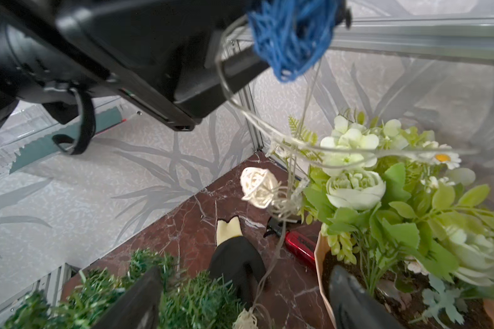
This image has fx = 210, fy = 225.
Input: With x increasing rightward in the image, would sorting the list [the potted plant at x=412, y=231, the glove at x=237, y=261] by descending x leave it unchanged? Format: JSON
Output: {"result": "yes"}
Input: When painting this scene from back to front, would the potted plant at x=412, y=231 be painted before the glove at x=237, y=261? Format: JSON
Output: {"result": "no"}
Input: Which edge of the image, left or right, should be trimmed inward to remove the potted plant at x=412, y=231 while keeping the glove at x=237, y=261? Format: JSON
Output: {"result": "right"}
